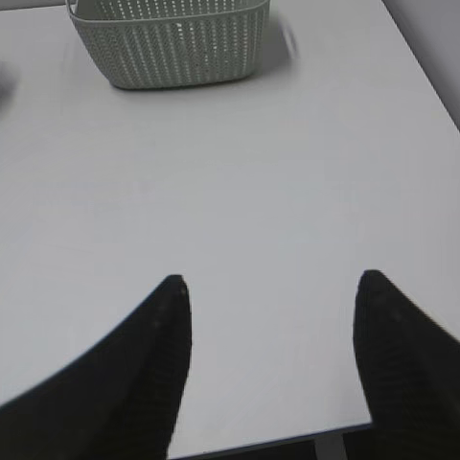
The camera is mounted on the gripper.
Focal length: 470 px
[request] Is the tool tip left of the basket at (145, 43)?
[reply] No.
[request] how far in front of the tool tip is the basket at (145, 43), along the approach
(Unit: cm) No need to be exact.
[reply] The along-axis distance from the fingertips to the basket at (145, 43) works out to 41 centimeters.
